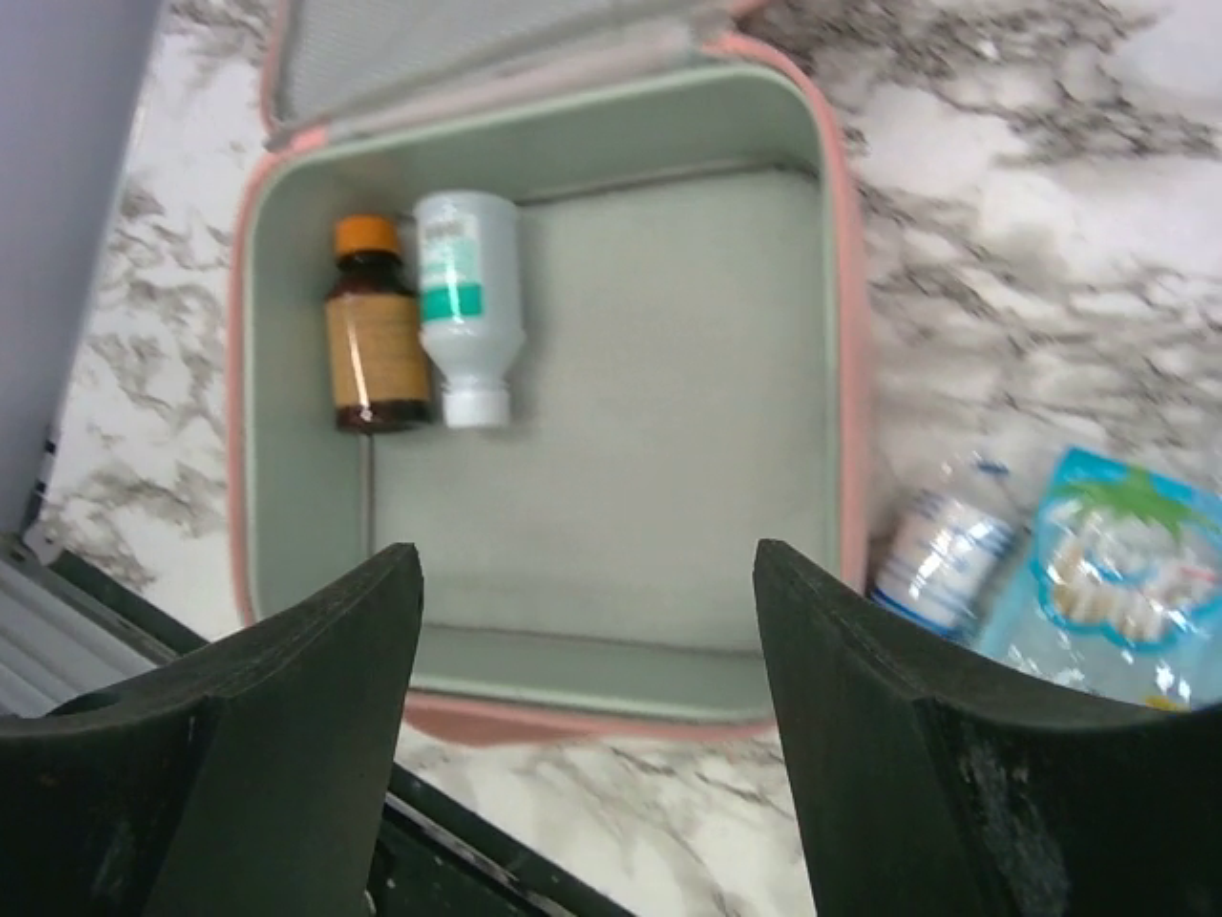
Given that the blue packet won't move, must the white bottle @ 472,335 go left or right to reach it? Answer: right
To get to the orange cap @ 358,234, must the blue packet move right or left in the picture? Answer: left
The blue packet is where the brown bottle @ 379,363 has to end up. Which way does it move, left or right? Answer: right
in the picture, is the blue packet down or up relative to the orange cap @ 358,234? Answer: down
